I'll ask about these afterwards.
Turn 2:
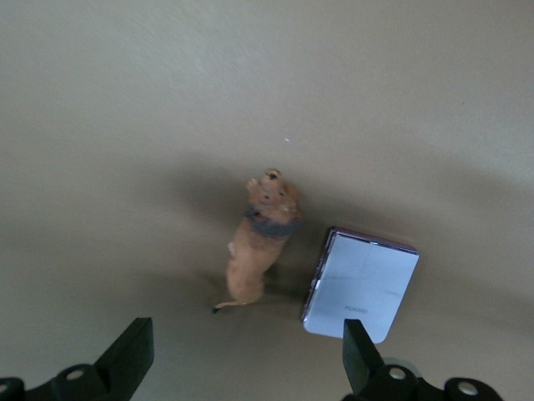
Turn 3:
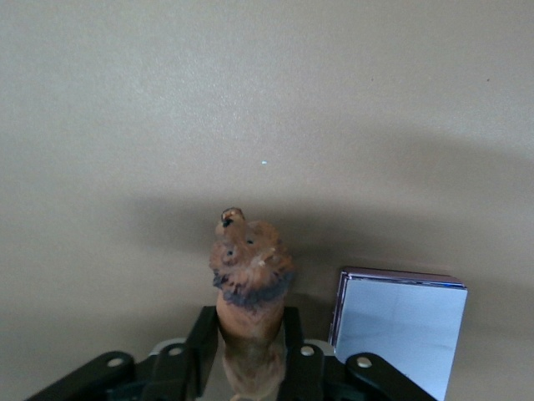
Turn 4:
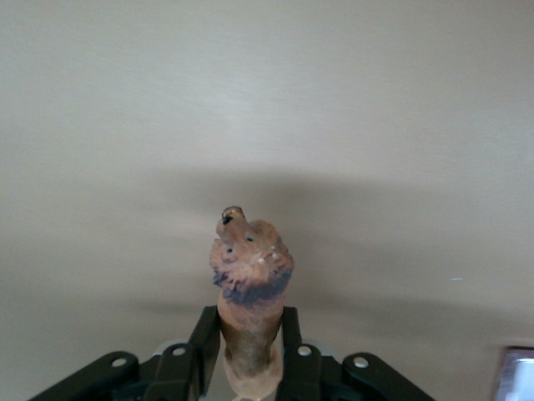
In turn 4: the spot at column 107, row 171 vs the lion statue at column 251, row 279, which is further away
the spot at column 107, row 171
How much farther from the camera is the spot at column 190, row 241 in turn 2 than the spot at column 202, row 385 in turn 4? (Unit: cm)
12.0cm
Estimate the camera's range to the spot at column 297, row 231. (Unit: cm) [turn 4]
about 24.4cm
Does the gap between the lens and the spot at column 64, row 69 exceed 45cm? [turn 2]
no
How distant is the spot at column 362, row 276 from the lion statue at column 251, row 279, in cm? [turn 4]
about 15.7cm
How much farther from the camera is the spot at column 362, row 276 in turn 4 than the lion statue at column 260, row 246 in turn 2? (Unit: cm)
5.4cm
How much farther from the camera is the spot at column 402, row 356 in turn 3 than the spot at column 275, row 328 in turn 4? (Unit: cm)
4.1cm
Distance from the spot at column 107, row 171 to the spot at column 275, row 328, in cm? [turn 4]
about 17.1cm
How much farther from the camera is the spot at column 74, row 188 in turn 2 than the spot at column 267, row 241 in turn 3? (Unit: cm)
10.2cm
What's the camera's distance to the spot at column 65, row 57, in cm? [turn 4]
about 22.1cm
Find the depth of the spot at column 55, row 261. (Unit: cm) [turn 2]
about 24.1cm
